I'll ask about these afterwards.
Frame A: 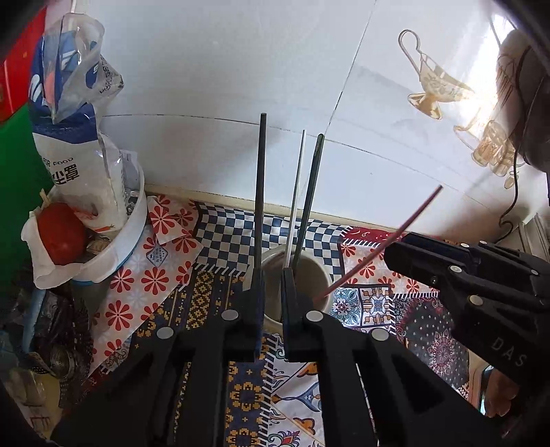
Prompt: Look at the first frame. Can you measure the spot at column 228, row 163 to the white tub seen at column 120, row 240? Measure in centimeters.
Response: Just about 16.5 cm.

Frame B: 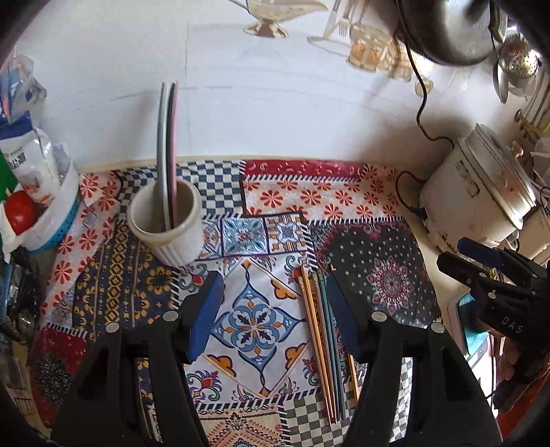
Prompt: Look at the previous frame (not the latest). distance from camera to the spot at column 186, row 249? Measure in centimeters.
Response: I'd say 27.2 cm.

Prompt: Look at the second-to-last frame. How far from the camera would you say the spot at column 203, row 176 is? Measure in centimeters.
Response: Close to 28.2 cm.

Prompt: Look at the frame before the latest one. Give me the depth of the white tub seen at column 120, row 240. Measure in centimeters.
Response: I'd say 18.5 cm.

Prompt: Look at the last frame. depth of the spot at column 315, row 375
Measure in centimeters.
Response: Approximately 22.3 cm.

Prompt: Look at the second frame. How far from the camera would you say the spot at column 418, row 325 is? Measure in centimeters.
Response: The camera is 27.8 cm from the spot at column 418, row 325.

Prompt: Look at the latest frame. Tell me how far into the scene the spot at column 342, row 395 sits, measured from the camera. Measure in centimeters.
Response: 20.4 cm from the camera.

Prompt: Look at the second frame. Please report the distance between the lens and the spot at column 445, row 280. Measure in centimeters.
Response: Around 34.1 cm.

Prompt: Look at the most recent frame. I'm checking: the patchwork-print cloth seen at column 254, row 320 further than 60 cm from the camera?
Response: No

